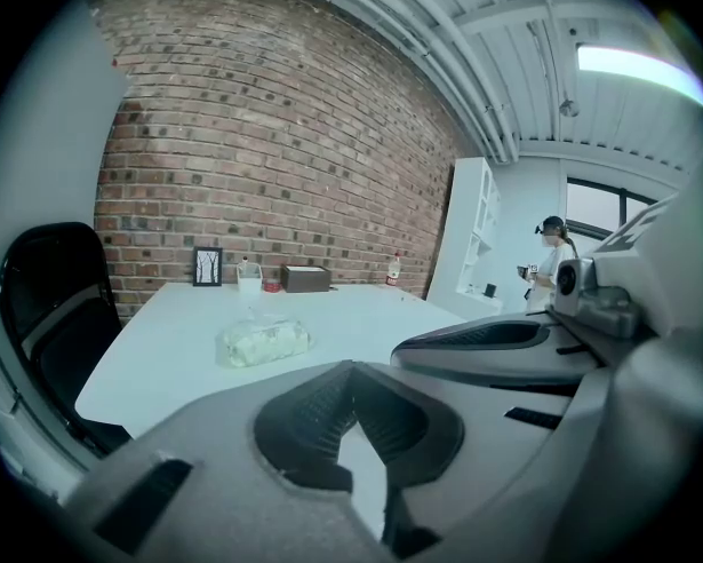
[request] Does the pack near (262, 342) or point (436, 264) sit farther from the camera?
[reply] point (436, 264)
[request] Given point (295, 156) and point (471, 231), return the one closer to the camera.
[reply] Looks like point (295, 156).
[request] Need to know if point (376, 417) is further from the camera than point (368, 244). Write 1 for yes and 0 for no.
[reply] 0
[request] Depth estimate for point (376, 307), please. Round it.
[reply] Depth: 0.72 m.
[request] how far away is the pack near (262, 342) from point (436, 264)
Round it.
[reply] Roughly 1.61 m in a straight line.
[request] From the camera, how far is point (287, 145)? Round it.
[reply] It's 0.59 m away.
